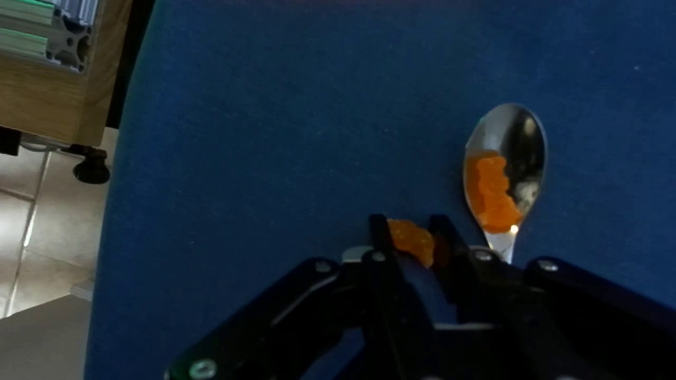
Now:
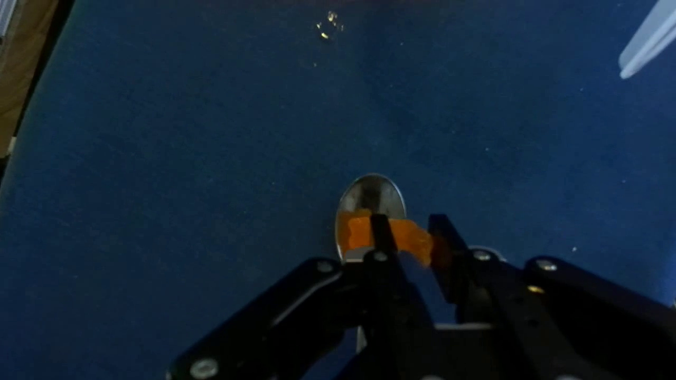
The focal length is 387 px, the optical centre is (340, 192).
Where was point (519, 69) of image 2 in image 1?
out of view
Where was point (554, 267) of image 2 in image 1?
on the gripper
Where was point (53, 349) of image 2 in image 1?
[177, 316]
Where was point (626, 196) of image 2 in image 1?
out of view
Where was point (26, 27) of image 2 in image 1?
[109, 16]
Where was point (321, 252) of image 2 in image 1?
[448, 201]
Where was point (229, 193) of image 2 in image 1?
[340, 145]
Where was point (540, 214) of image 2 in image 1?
out of view
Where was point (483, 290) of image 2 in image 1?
on the gripper
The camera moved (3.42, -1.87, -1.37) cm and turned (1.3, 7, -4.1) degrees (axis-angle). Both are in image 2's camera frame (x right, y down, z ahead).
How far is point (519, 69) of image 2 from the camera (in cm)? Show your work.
Same point in image 1: out of view, so can't triangulate
Depth by eye ~ 19.3 cm
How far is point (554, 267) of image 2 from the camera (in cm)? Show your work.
Same point in image 1: it moves with the camera, so can't triangulate
Depth by eye ~ 11.9 cm
